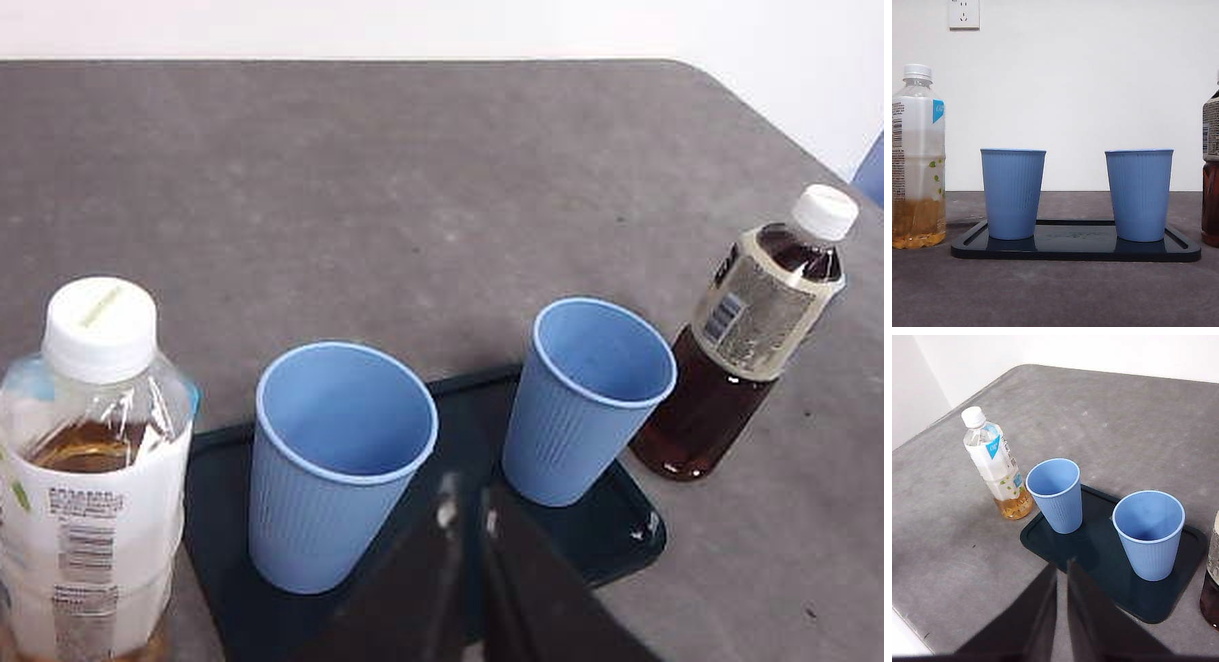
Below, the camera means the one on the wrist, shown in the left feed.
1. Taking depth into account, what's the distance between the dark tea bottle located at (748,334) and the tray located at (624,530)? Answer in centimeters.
I get 14.3 centimeters.
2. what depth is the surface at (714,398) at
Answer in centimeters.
Roughly 54.6 centimeters from the viewpoint.
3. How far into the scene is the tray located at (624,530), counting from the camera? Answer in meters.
Roughly 0.546 meters.
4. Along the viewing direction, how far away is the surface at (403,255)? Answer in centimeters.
That's 68.9 centimeters.
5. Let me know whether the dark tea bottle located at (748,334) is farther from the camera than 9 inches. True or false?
true
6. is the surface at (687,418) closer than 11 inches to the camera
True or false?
false
